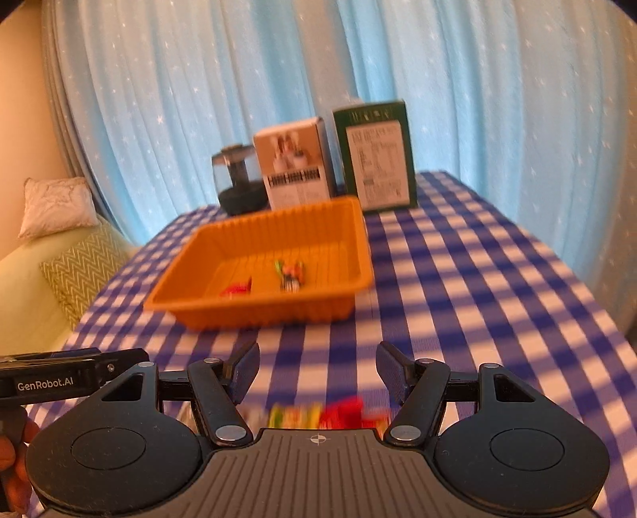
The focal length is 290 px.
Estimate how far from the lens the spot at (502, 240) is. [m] Along the camera's viewing axis, the spot at (502, 240) is 0.389 metres out.
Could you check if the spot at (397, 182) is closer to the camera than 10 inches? No
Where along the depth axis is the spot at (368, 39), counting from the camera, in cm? The range from the camera to the spot at (368, 39) is 62.4 centimetres.
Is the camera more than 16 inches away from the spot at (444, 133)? Yes
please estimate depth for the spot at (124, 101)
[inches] The camera is separated from the spot at (124, 101) by 36.2 inches.
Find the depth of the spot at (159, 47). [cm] The distance from the camera to the spot at (159, 47) is 72.5 centimetres.
